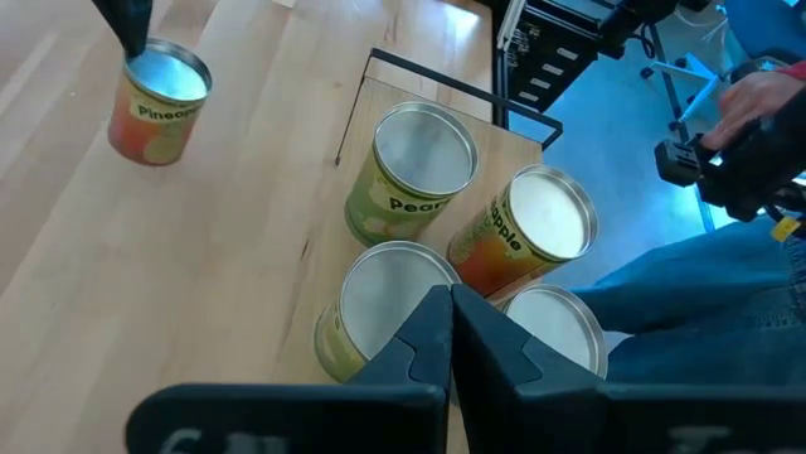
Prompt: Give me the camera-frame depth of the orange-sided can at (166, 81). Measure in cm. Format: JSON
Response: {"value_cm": 34.4}

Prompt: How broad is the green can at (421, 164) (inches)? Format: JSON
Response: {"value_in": 2.4}

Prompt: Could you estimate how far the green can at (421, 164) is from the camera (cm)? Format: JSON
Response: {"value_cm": 25.0}

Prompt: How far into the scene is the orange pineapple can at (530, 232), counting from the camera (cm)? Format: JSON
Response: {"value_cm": 24.8}

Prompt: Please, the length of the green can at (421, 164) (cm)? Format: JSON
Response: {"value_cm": 11.2}

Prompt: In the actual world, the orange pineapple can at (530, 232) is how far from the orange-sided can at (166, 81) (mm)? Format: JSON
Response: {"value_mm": 322}

